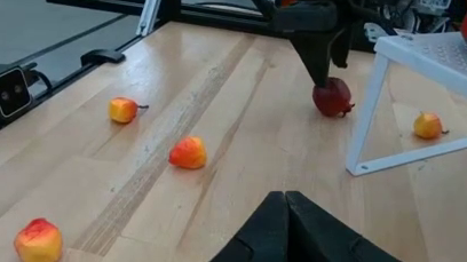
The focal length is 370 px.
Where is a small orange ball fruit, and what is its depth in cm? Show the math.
Position in the image: (188, 156)
Edge pixels: (169, 152), (205, 152)
Size in the image = 205 - 169 = 36 px
Physical size ≈ 3.3 cm
Depth = focal length · physical size / size in the image = 370 · 3.3 / 36 = 33.9 cm
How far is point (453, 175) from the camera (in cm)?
38.5
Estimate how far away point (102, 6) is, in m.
0.786
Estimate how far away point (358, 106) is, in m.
0.501
